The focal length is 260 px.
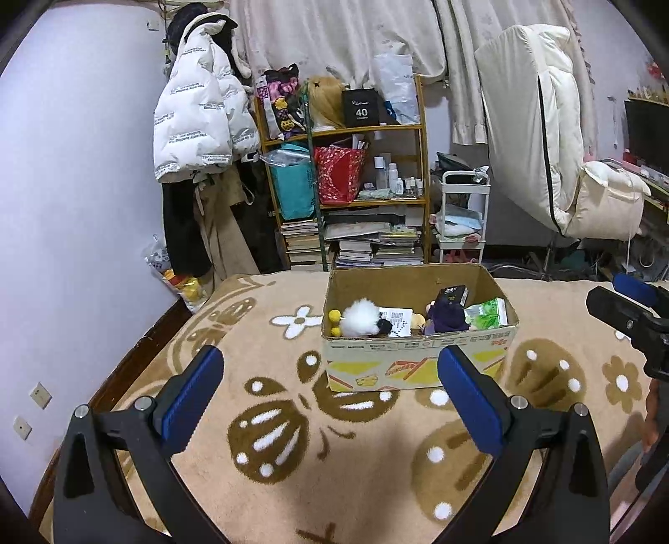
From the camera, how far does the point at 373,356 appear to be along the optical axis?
0.912 feet

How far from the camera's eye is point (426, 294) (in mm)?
395

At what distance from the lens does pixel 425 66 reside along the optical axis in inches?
32.85

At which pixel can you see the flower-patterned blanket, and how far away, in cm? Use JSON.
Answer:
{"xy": [293, 440], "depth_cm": 27.3}

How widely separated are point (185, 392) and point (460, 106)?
1.287 meters

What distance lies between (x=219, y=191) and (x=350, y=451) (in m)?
1.100

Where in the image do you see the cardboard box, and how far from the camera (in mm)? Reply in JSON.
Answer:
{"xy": [418, 368], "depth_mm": 288}

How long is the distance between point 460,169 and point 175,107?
1.057 metres

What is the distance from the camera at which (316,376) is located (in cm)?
35.6

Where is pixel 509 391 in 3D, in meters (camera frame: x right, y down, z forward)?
(0.251, 0.167, 0.271)

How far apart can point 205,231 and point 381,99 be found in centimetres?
96.7

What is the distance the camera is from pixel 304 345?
41.1 cm

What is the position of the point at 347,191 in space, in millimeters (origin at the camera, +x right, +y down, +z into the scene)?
(71, -349, 1066)

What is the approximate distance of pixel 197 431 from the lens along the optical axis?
0.911 feet

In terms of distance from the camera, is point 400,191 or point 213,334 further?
point 400,191

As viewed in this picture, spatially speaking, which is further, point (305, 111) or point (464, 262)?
point (464, 262)

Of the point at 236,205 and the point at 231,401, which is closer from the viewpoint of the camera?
the point at 231,401

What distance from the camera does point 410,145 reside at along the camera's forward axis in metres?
1.136

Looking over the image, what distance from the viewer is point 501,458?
0.044 meters
